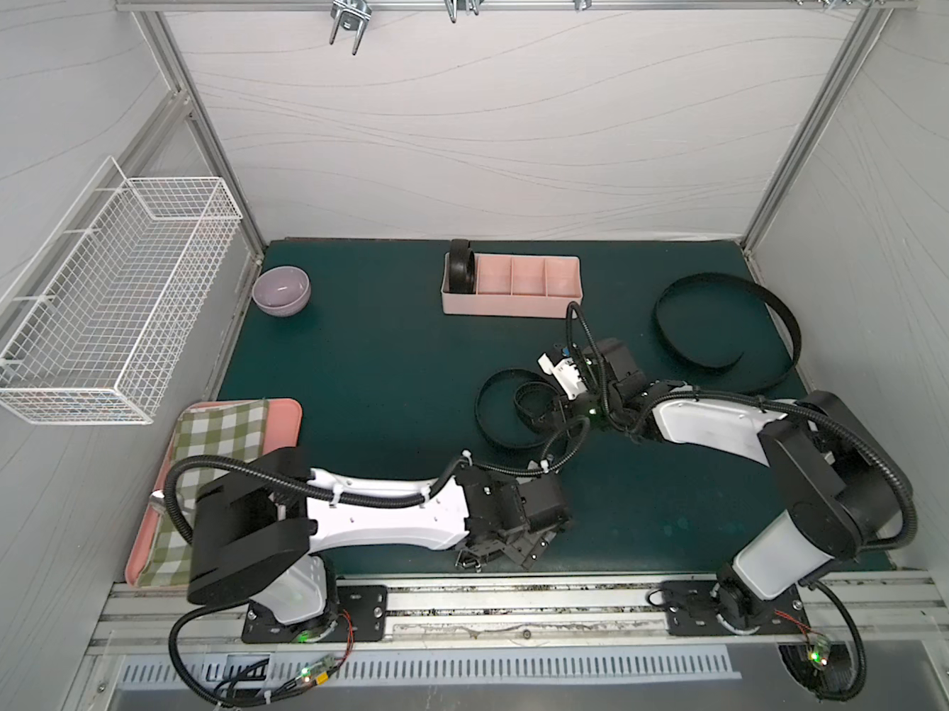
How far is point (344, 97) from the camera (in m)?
0.99
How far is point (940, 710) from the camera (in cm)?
70.0
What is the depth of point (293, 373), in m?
1.02
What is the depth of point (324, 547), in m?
0.44
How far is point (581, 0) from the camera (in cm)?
79.7
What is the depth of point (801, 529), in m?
0.50
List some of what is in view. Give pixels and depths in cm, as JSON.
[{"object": "long black belt", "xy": [461, 266], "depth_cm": 102.9}, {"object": "black belt right side", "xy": [789, 321], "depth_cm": 107.8}, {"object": "white wire basket", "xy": [102, 319], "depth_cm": 70.1}, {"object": "white vent strip", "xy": [158, 673], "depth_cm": 70.4}, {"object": "purple bowl", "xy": [281, 291], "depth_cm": 109.9}]
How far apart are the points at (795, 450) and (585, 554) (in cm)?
44.6
